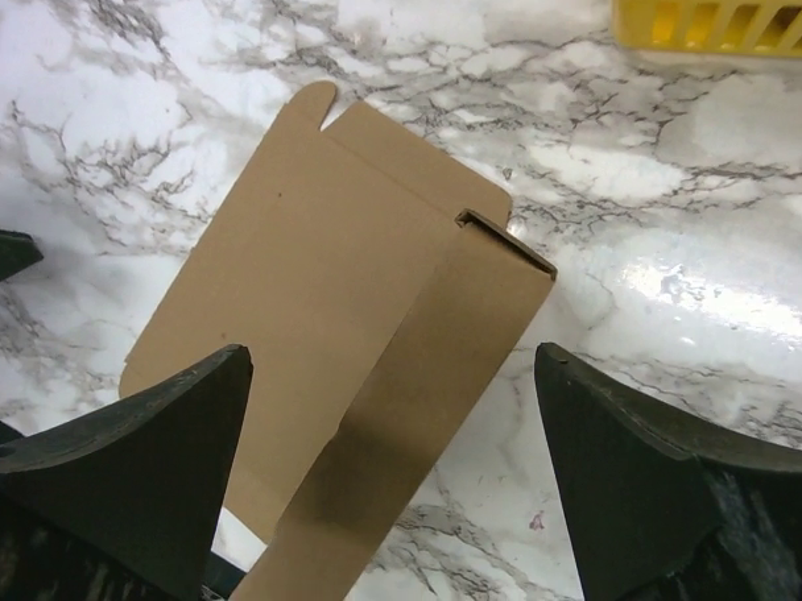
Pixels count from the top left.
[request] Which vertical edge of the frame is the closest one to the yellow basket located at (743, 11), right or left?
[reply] right
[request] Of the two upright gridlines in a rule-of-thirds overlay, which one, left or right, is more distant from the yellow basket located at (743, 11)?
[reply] left
